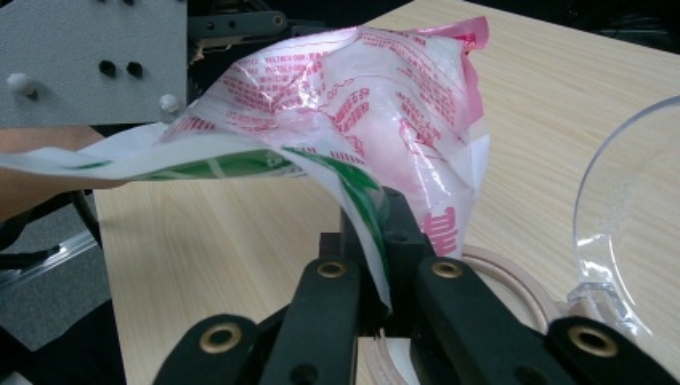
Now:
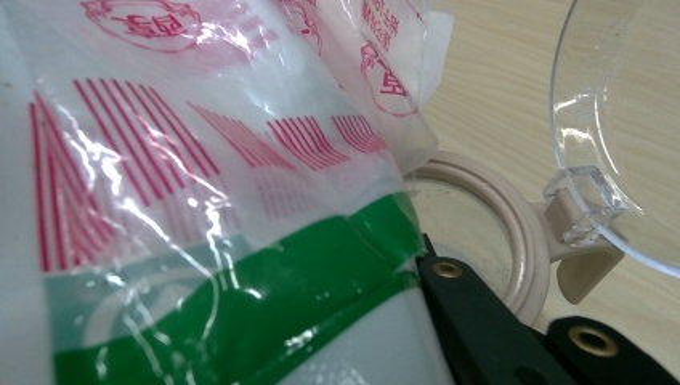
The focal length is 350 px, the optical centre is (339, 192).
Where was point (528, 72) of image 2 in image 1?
[554, 157]
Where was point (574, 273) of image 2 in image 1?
hidden
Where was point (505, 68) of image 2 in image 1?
[534, 151]
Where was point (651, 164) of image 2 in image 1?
[671, 257]
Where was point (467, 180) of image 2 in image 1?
[504, 277]
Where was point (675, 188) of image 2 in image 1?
out of view
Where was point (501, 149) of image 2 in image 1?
[528, 230]
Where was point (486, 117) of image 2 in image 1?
[515, 197]
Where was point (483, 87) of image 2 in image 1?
[513, 168]
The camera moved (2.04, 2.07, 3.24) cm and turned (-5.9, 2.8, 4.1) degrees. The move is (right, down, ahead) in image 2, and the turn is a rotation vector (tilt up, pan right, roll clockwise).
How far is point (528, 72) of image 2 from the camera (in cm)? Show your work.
Match in image 1: (554, 157)
Lens distortion: small
With the camera's turn undone = (554, 157) rotated by (5.9, -2.8, -4.1) degrees = (530, 107)
Parallax in y = 107 - 72 = 35 px
Pixels from centre = 107 - 192 = -85 px
Depth = (focal length × move down - pixels from centre × move ahead) / parallax = (350 × 2.07 - (-85) × 3.24) / 35 = (724.5 - (-275.4)) / 35 = 999.9 / 35 = 28.6 cm
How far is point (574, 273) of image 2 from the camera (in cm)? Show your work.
Match in image 1: hidden, so can't triangulate
Depth by eye ≈ 13.2 cm
